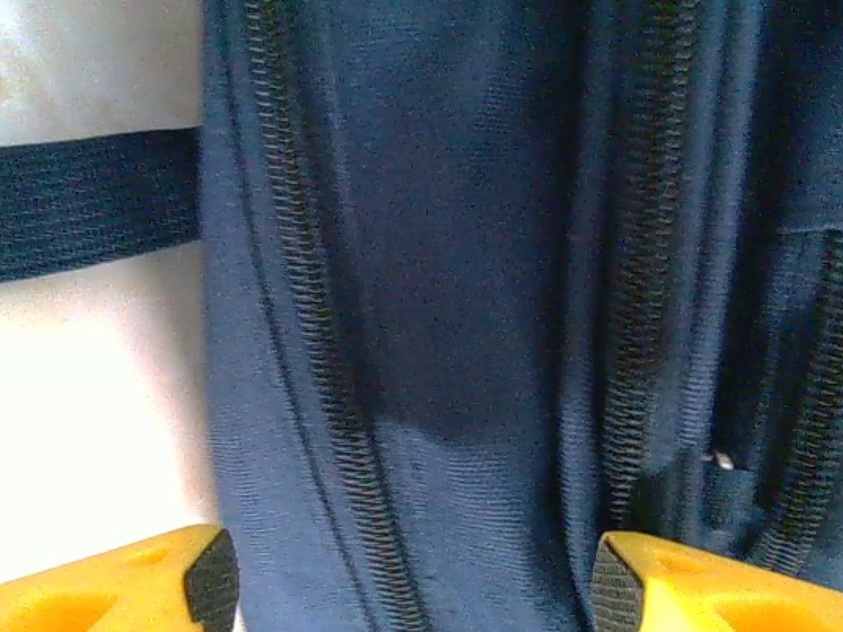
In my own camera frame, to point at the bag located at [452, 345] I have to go up.
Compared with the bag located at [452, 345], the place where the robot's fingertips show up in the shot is lower.
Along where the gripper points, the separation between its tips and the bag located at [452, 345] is 2.4 cm.
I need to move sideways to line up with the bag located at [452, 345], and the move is 0.6 cm right.
